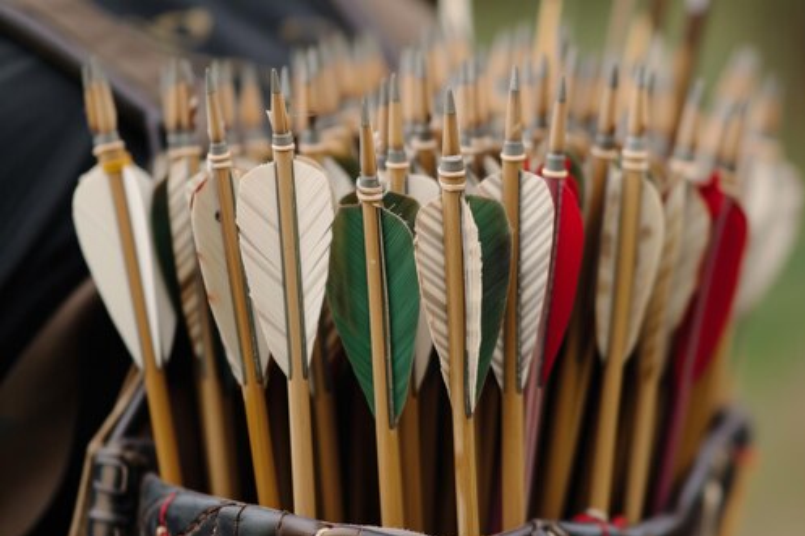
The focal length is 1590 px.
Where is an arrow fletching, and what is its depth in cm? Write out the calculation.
Location: (358, 297)
Edges: (362, 206), (392, 421)
Size in the image = √((392 − 362)² + (421 − 206)²) = 217 px
Physical size ≈ 9.8 cm
Depth = focal length × physical size ÷ size in the image = 1590 × 9.8 ÷ 217 = 71.8 cm
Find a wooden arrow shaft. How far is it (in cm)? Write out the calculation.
Location: (511, 363)
Edges: (511, 528), (514, 159)
Size in the image = √((514 − 511)² + (528 − 159)²) = 369 px
Physical size ≈ 17.6 cm
Depth = focal length × physical size ÷ size in the image = 1590 × 17.6 ÷ 369 = 75.8 cm
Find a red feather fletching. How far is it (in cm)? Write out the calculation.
Location: (562, 271)
Edges: (545, 382), (569, 187)
Size in the image = √((569 − 545)² + (382 − 187)²) = 196 px
Physical size ≈ 9.5 cm
Depth = focal length × physical size ÷ size in the image = 1590 × 9.5 ÷ 196 = 77.1 cm
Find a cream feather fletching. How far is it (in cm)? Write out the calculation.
Location: (272, 258)
Edges: (289, 376), (295, 159)
Size in the image = √((295 − 289)² + (376 − 159)²) = 217 px
Physical size ≈ 9.8 cm
Depth = focal length × physical size ÷ size in the image = 1590 × 9.8 ÷ 217 = 71.8 cm
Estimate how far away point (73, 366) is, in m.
0.83
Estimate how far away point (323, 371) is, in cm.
77.1
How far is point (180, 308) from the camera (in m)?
0.79
